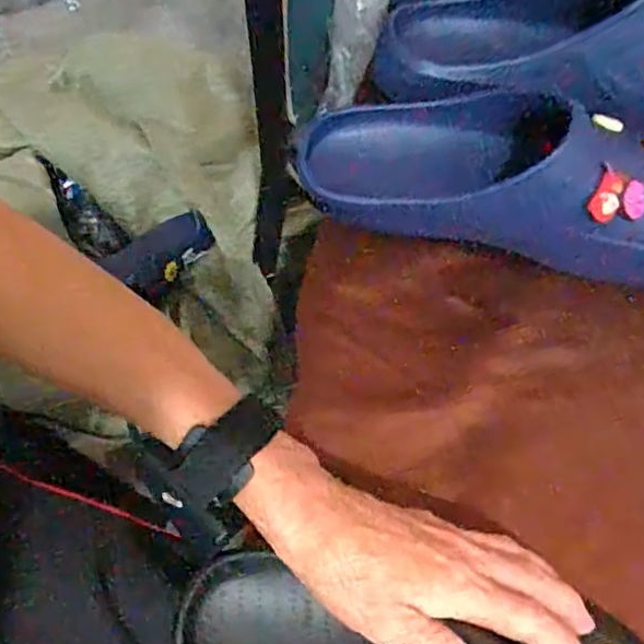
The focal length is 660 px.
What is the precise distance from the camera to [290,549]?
0.30m

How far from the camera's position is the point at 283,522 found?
305 mm

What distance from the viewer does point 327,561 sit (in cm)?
30.0

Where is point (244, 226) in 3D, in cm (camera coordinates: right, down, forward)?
(-12.1, -13.4, 96.5)

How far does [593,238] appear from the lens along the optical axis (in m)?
0.47

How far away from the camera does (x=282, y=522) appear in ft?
1.00

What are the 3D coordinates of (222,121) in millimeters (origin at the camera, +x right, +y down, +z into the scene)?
(-167, -313, 1063)

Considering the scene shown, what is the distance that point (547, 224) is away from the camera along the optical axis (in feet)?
1.57

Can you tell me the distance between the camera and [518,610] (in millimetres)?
310

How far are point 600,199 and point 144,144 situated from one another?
0.75 metres

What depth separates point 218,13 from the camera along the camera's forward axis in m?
1.51

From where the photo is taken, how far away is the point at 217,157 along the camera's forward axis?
1045 mm

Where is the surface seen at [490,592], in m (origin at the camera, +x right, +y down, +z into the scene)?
(0.075, 0.125, 0.308)
